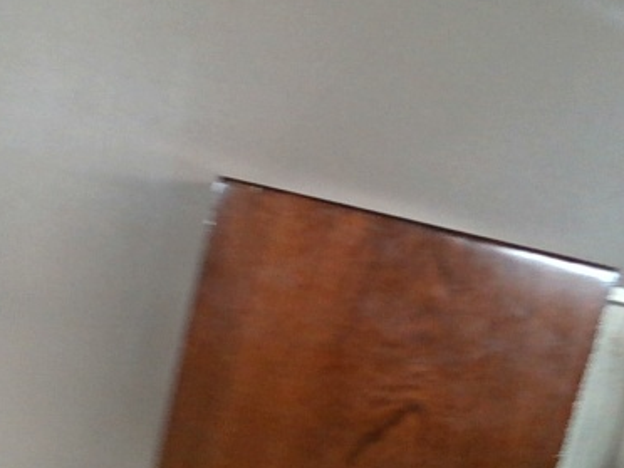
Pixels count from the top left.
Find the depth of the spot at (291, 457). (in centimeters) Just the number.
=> 42.1
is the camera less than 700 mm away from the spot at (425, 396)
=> yes
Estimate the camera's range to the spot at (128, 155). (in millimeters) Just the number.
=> 624
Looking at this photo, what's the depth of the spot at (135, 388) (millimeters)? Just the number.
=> 632
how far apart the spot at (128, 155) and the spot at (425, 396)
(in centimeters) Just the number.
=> 37.0
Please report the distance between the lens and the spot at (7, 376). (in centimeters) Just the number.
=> 63.0
